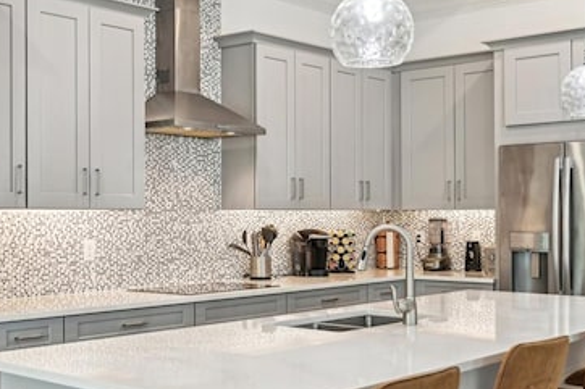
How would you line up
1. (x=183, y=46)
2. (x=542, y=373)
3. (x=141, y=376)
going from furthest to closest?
1. (x=183, y=46)
2. (x=542, y=373)
3. (x=141, y=376)

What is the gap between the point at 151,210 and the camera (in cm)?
531

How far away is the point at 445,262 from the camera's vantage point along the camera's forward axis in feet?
22.0

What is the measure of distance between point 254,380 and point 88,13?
281 cm

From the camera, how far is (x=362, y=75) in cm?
653

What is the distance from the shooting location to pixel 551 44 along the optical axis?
5712 millimetres

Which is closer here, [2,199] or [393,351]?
[393,351]

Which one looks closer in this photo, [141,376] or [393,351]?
[141,376]

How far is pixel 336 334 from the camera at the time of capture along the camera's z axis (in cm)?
318

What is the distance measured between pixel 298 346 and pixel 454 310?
1281 millimetres

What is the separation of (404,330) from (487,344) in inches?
16.8

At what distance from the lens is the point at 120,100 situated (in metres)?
4.72

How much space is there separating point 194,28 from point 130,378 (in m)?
3.38

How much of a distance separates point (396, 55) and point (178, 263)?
281 centimetres

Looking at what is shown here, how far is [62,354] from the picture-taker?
8.91ft

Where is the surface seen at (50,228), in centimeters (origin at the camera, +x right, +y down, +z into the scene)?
(-129, 18, 473)

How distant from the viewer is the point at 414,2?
677cm

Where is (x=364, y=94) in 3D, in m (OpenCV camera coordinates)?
(0.52, -0.72, 6.53)

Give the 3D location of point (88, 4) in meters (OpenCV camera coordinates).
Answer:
(-1.04, -0.97, 4.56)

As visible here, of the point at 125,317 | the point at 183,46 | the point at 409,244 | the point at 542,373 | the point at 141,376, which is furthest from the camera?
the point at 183,46

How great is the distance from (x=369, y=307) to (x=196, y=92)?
6.42ft

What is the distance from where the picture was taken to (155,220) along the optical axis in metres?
5.33

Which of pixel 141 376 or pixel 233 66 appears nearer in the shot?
pixel 141 376
